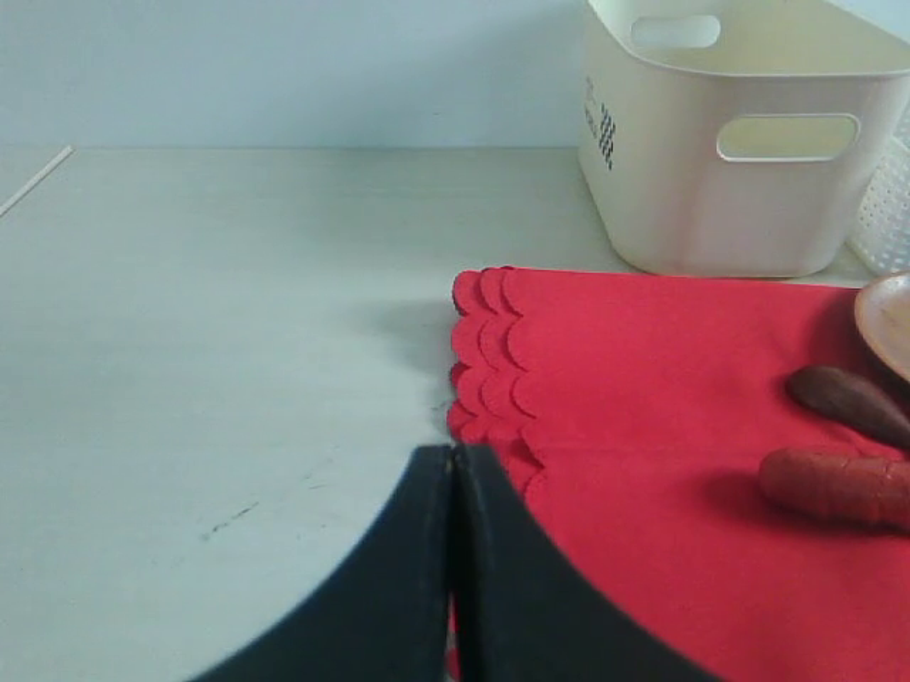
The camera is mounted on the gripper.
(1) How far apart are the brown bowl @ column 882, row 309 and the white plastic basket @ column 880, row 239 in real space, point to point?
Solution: It's about 76 millimeters.
